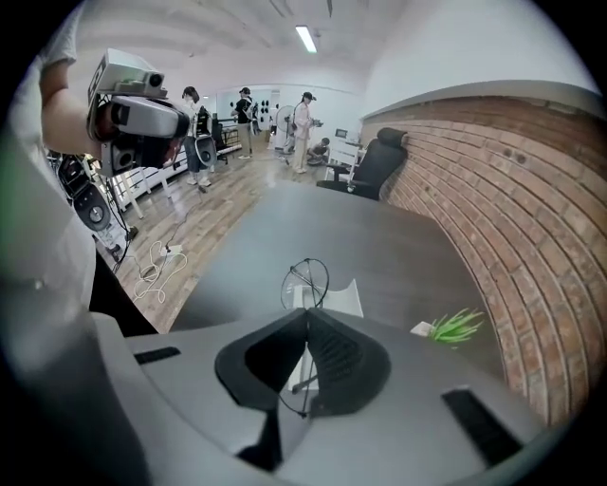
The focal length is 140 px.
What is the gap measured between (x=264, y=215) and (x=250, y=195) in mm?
1887

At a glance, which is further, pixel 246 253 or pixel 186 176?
pixel 186 176

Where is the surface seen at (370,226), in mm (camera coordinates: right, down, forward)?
(211, -40, 456)

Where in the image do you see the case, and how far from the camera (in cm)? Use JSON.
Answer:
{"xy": [334, 296], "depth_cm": 25.6}

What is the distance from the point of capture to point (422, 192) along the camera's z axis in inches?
30.64

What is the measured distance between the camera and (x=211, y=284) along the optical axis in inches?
9.35

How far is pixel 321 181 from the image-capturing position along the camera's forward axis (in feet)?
5.141

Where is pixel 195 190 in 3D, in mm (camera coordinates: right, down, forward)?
(-1898, -813, 1992)

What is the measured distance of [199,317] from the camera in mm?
190

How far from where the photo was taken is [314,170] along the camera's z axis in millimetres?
3358

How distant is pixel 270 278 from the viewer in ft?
0.884

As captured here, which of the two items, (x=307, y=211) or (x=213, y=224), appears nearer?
(x=307, y=211)

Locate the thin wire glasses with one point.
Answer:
(306, 281)

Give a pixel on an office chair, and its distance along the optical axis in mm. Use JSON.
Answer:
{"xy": [376, 163], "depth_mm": 1260}

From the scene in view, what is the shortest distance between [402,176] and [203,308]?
1495mm

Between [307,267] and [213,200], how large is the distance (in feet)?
6.995

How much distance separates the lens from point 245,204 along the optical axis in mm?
1839

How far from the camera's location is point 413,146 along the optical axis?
91.4cm

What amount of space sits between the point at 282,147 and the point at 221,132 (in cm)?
196.7

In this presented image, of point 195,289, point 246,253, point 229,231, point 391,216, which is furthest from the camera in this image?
point 229,231
